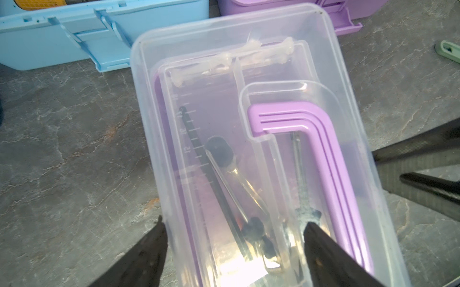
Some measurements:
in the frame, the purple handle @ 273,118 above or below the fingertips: above
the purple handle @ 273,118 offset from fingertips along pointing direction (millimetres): 45
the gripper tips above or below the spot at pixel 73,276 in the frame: above
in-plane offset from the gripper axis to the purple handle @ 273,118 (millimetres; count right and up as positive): 30, 51
